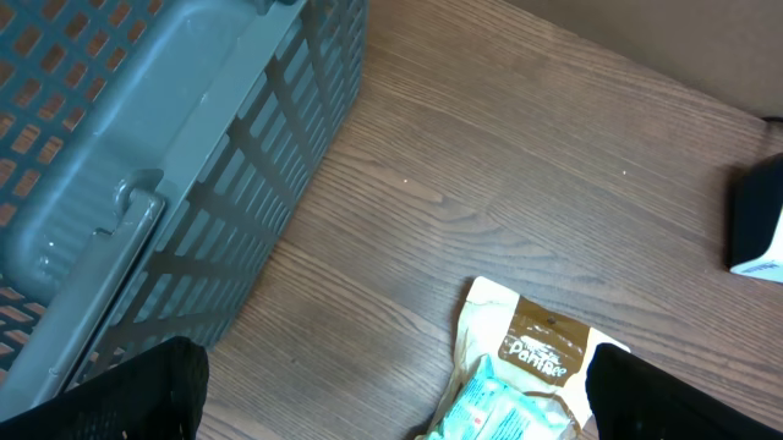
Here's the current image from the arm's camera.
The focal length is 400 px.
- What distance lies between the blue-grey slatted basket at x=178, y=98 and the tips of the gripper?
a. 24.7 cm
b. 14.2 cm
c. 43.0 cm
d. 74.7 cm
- c
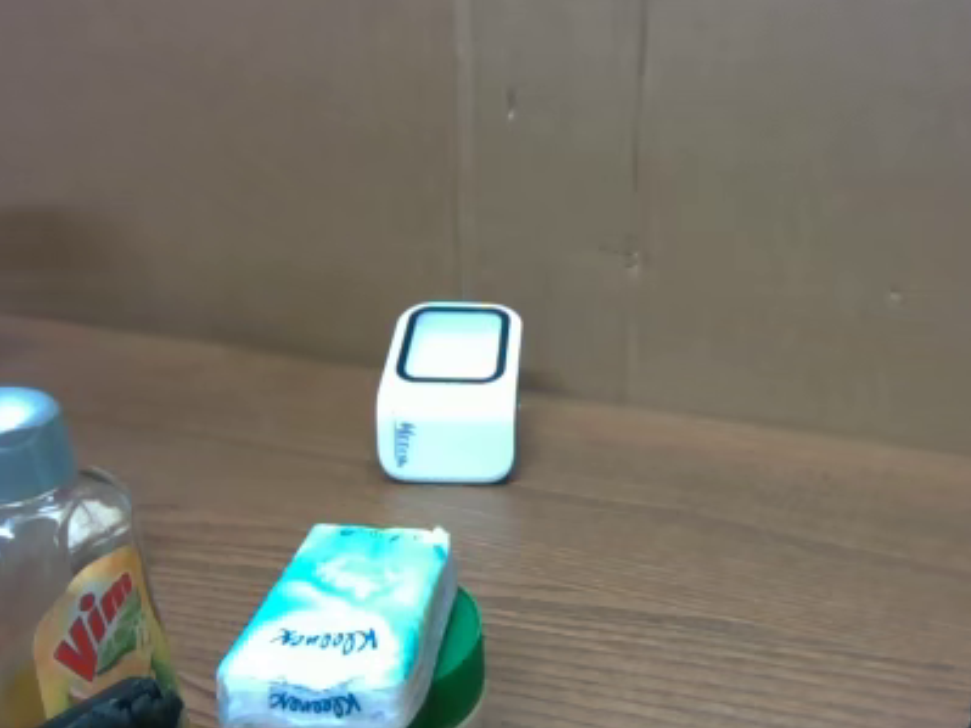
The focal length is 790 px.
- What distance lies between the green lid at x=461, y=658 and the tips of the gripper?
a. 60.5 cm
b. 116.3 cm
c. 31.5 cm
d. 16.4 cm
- d
